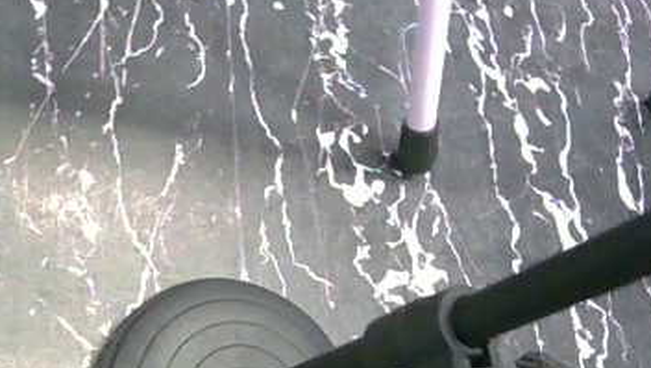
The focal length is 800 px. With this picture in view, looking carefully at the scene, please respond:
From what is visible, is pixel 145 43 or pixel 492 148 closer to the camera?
pixel 145 43

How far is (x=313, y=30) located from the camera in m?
0.423

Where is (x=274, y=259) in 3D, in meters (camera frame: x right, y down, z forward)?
(-0.023, 0.034, 0.356)

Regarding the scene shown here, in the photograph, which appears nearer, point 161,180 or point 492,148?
point 161,180

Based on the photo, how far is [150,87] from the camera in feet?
1.180

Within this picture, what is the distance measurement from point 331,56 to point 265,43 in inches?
1.47

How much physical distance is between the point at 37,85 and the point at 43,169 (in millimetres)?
39

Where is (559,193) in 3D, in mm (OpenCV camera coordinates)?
(124, 7, 466)

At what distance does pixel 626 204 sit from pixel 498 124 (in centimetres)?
9.2

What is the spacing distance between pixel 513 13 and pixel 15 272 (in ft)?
1.102

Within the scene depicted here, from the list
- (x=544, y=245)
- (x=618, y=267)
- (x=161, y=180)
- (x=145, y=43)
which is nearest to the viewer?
(x=618, y=267)

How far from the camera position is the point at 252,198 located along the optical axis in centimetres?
36.3

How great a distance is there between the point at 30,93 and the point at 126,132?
0.044m

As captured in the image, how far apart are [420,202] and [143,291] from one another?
15.6cm

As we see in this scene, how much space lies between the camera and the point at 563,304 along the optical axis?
17.4 centimetres

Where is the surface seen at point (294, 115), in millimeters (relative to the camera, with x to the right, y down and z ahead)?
(-16, -32, 395)

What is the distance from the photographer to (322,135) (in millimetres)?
398

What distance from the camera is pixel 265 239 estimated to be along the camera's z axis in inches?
14.07

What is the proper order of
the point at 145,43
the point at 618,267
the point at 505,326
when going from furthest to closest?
the point at 145,43
the point at 505,326
the point at 618,267

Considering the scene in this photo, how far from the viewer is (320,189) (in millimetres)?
385

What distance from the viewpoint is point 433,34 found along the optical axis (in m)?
0.360

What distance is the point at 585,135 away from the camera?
49.6cm

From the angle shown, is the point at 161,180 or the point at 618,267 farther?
the point at 161,180
